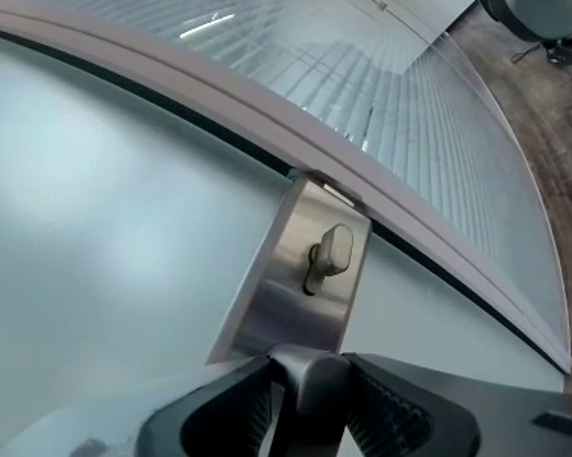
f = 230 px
camera-to-point at (343, 152) distance (inches): 7.3
camera-to-point at (251, 96) distance (inches): 6.8
nearest pick (the point at (416, 339), the point at (279, 258)): point at (279, 258)
viewer distance to the point at (191, 312) (inches): 4.8
the point at (323, 161) camera depth (inches): 6.9
the point at (474, 369) z-depth (inches): 7.4
distance between the point at (191, 312) and the point at (343, 152) (inches): 6.5
